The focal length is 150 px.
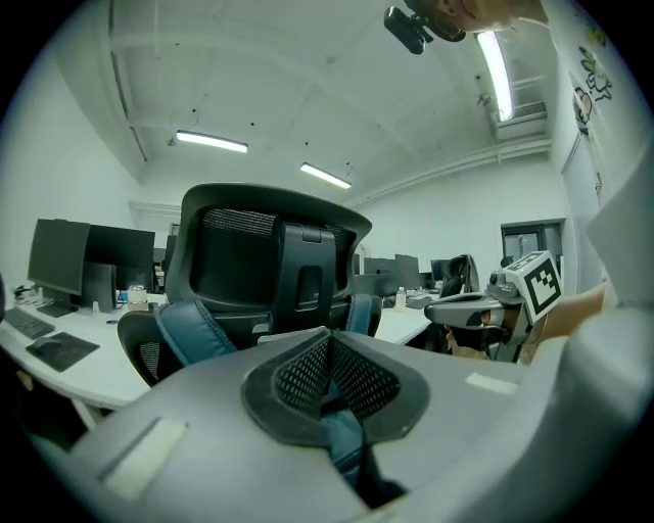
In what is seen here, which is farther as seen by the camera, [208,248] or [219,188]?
[208,248]

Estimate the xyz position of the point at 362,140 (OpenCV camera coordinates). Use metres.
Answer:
(0.600, -2.094, 2.317)

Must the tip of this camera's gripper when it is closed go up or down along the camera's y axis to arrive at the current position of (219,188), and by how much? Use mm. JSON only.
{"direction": "up", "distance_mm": 123}

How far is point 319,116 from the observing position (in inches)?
74.10

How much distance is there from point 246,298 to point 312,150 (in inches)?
128.39

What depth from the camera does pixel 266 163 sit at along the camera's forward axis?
9.305 ft

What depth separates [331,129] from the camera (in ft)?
6.965

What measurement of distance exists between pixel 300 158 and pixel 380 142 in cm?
159.2

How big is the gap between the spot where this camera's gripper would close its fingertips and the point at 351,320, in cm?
14.8

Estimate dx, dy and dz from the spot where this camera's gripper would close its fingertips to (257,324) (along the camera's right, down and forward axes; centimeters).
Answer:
(-9.4, 2.7, 5.8)

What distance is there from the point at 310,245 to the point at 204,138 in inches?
110.21

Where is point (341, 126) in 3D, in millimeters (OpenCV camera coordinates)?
(216, -2146, 2046)

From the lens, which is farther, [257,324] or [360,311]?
[360,311]

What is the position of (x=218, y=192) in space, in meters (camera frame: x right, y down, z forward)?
(-0.113, -0.067, 0.131)

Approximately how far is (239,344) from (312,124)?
2.944 m

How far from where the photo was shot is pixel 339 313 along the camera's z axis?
0.808ft

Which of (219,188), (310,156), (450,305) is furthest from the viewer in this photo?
(310,156)

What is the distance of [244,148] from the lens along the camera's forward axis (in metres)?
1.872

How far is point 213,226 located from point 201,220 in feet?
0.057

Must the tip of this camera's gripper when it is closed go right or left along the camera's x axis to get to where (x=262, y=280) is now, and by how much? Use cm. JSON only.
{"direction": "left", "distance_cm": 9.5}

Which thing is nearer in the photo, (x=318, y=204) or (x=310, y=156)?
(x=318, y=204)

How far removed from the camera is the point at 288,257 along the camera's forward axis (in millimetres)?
147

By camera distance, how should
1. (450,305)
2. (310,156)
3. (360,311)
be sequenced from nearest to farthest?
1. (450,305)
2. (360,311)
3. (310,156)

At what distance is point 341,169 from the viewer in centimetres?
316.4

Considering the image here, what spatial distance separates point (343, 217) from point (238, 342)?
20.9cm

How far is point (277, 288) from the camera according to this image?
0.487 ft

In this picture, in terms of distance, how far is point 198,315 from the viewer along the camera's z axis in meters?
0.135
